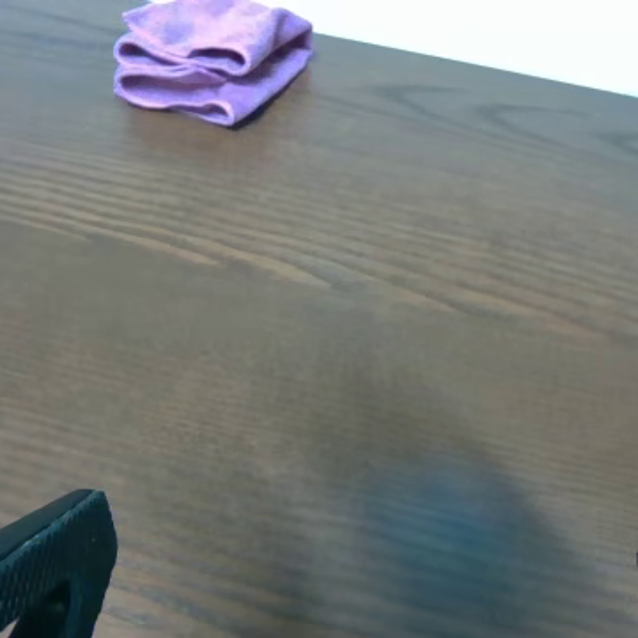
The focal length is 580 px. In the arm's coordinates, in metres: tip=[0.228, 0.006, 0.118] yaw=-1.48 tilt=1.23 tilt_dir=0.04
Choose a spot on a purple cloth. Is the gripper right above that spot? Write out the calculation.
Purple cloth: pixel (210, 54)
Going straight down, the gripper lands: below the picture
Offset right in the picture: about -0.107 m
Offset up in the picture: about 0.374 m
Picture right, in the arm's axes = (cos(yaw), sin(yaw)) = (cos(-1.48), sin(-1.48)) = (0.091, -0.996)
Picture up, in the arm's axes = (-sin(yaw), cos(yaw)) = (0.996, 0.091)
Move = offset right * picture right + offset up * picture up = -0.107 * (0.091, -0.996) + 0.374 * (0.996, 0.091) = (0.363, 0.141) m
Target = tip + move = (0.228, 0.006) + (0.363, 0.141) = (0.591, 0.147) m
Length of the move = sqrt(0.363^2 + 0.141^2) = 0.389 m
Lined up (within 0.02 m)? 0.389 >= 0.02, so no
